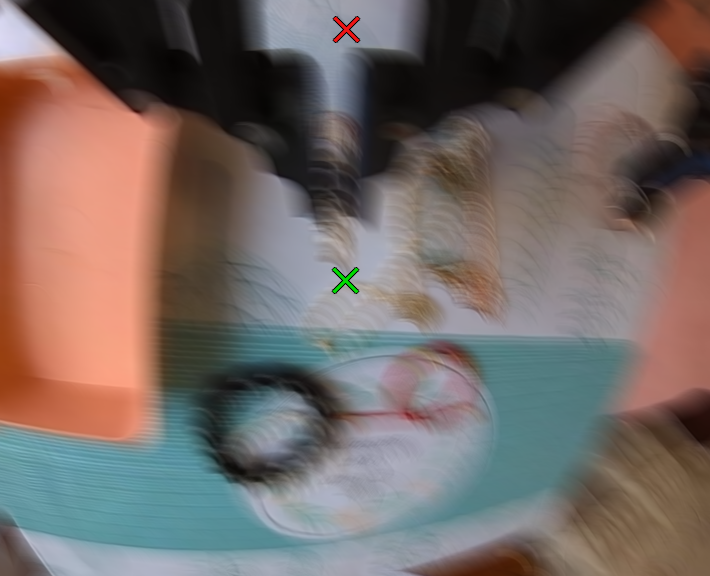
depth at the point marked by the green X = 21.3 cm
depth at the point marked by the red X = 16.7 cm
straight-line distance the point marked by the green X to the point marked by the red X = 14.1 cm
